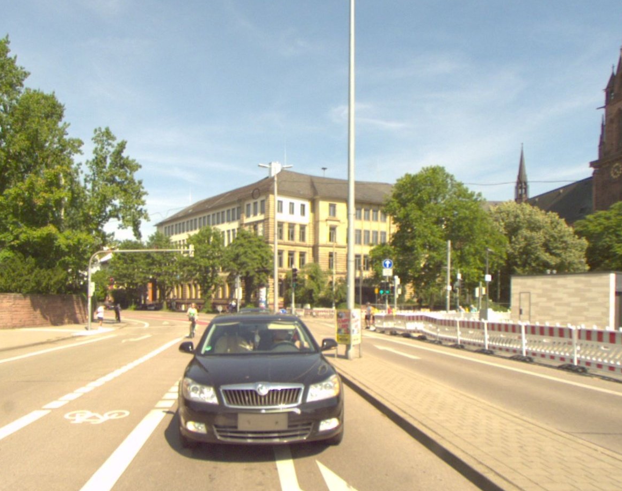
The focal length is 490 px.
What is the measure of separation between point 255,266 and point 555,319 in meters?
49.7

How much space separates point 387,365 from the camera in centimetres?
1317

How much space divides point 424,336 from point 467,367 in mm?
9938

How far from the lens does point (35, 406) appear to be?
762 centimetres

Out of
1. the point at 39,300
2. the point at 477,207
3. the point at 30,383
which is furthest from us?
the point at 477,207

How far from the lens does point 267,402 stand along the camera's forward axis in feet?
14.5

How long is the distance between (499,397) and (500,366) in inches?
223

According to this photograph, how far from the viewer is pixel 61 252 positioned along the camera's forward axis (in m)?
33.2

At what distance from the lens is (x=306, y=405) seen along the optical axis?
470 cm

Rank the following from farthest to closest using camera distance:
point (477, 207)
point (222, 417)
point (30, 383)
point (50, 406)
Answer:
point (477, 207) > point (30, 383) > point (50, 406) > point (222, 417)

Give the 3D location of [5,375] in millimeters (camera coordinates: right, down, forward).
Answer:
(-7699, 3229, 11037)

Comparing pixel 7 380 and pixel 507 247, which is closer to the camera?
pixel 7 380

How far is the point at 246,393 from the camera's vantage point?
459 centimetres

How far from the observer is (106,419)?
6.74 meters

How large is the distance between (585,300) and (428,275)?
48.2 m

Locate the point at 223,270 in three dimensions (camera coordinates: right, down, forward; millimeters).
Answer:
(-13403, 3737, 71405)

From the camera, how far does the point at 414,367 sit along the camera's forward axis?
1291cm

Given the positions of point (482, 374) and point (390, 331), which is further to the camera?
point (390, 331)

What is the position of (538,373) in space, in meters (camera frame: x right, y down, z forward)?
(5.60, 3.27, 12.91)

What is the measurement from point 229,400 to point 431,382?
264 inches

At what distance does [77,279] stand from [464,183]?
5279cm

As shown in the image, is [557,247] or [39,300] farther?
[557,247]

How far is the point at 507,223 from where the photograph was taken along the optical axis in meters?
75.2
